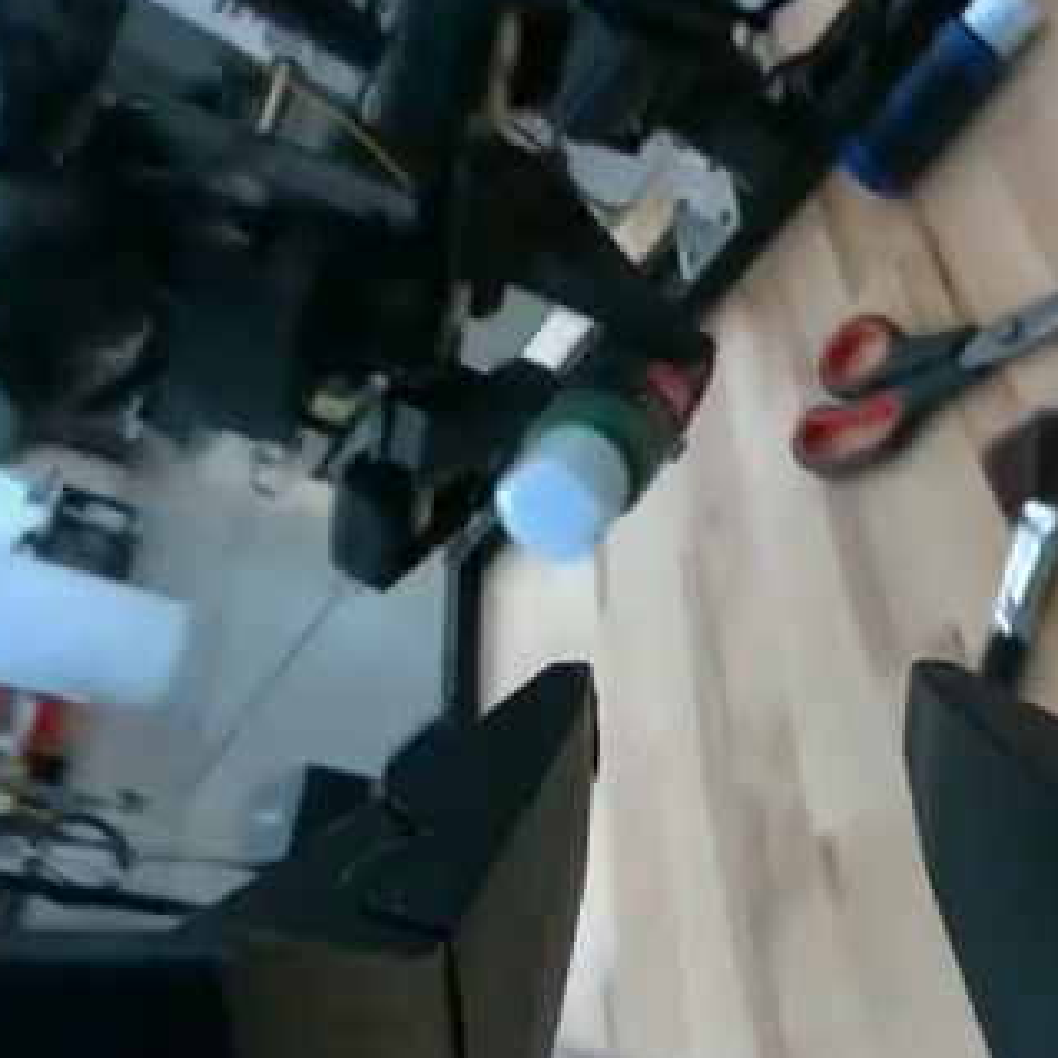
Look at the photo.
Operator: Please report the distance between the lens and the white cap at <562, 499>.
(A) 1132 millimeters
(B) 118 millimeters
(C) 251 millimeters
(D) 533 millimeters
Robot: C
Operator: What's the minimum gripper opening that fits around the white cap at <562, 499>?
(A) 19 millimeters
(B) 11 millimeters
(C) 32 millimeters
Robot: C
